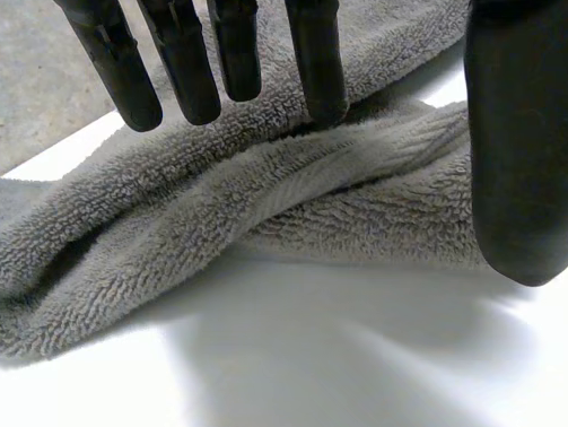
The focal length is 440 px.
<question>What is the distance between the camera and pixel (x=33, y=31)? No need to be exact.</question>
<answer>I'd say 22 in.</answer>
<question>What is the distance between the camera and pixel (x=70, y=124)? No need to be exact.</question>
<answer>I'd say 24 in.</answer>
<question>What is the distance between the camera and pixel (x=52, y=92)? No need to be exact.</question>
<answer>I'd say 23 in.</answer>
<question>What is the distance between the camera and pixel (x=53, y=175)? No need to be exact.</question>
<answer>I'd say 20 in.</answer>
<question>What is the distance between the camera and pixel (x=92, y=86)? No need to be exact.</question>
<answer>I'd say 24 in.</answer>
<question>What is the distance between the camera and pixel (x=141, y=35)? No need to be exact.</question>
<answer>I'd say 24 in.</answer>
